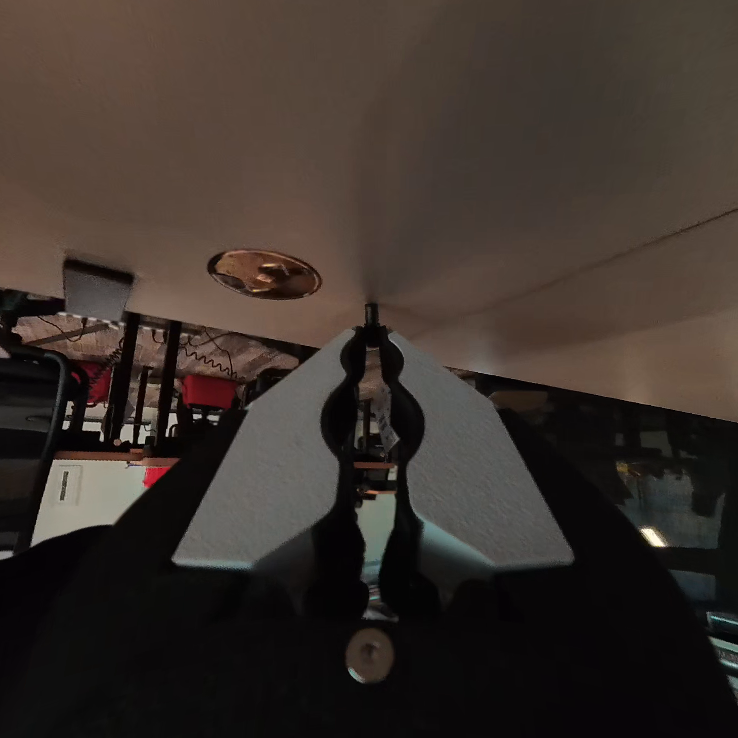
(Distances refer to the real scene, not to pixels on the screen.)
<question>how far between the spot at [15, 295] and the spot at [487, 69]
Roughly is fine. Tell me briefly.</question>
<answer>Around 203 centimetres, point to point.</answer>
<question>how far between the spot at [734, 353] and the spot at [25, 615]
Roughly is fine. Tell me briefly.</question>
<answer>Around 37 centimetres, point to point.</answer>
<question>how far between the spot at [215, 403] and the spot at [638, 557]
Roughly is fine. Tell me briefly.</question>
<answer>Around 339 centimetres, point to point.</answer>
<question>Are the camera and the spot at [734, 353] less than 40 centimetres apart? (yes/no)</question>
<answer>yes</answer>
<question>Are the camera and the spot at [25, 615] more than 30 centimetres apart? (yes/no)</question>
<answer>no</answer>
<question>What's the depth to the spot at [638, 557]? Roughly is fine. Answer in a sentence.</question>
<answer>It's 6 centimetres away.</answer>
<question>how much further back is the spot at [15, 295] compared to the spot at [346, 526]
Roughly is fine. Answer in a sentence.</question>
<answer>My estimate is 149 centimetres.</answer>
